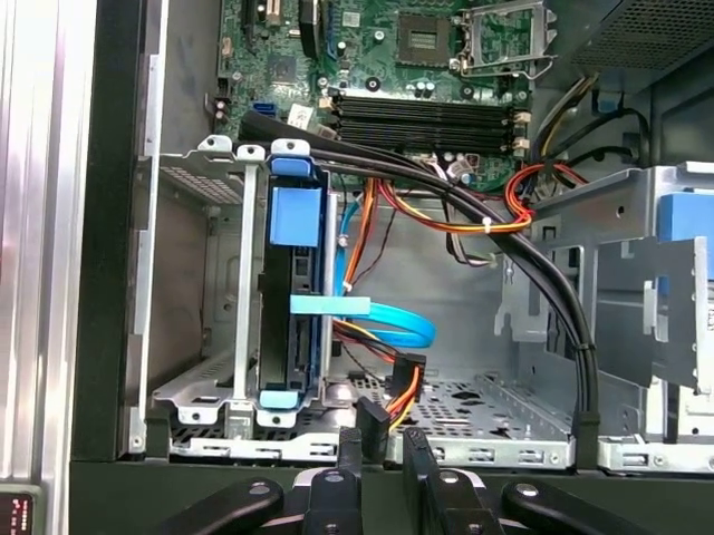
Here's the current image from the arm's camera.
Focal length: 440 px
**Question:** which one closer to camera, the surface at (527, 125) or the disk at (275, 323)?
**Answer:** the disk at (275, 323)

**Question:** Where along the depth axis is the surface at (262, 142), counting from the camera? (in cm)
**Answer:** about 27.5 centimetres

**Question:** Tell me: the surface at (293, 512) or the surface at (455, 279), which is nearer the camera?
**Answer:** the surface at (293, 512)

